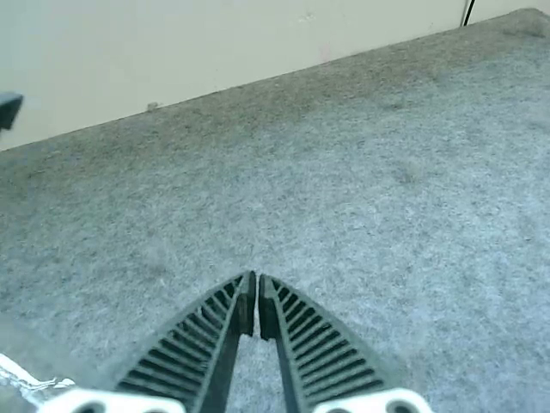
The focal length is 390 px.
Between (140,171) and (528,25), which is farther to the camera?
(528,25)

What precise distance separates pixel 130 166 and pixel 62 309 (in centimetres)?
14.3

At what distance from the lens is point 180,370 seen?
87mm

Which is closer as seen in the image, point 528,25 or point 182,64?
point 182,64

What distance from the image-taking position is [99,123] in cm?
40.9

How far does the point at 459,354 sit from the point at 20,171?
0.388m

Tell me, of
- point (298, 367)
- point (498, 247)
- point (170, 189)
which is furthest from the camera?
point (170, 189)

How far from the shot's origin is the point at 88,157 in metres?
0.365

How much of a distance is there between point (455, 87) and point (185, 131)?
263mm

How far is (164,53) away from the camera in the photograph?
387 mm

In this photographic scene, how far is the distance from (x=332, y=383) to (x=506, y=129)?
0.993ft

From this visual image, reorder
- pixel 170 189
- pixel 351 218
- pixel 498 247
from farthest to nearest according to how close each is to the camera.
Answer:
pixel 170 189 → pixel 351 218 → pixel 498 247

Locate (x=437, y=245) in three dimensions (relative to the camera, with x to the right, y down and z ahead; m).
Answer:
(0.094, 0.024, 0.238)

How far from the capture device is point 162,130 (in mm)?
383

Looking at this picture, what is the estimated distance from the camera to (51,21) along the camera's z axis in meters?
0.339

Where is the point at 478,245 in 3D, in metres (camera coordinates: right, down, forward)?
(0.117, 0.023, 0.234)

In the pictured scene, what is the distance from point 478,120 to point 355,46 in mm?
185

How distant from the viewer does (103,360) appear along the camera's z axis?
212mm

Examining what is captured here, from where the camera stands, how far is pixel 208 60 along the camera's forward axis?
1.331 ft

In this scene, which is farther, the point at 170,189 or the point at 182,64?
the point at 182,64

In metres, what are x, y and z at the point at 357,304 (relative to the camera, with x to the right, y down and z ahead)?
(0.040, 0.054, 0.216)

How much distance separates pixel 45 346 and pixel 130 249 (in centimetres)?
7.6

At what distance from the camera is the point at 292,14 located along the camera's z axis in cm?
40.4
